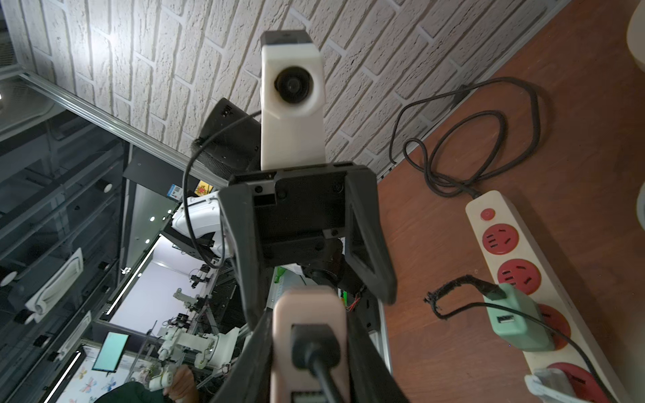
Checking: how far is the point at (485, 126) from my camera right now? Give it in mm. 381 millimeters
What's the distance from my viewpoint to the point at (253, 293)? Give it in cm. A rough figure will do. 10 centimeters
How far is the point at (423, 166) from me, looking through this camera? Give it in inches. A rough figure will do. 19 inches
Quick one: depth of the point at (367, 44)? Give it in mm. 486 millimeters
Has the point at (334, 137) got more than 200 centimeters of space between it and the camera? nope
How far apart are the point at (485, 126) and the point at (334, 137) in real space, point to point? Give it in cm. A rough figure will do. 34 centimeters
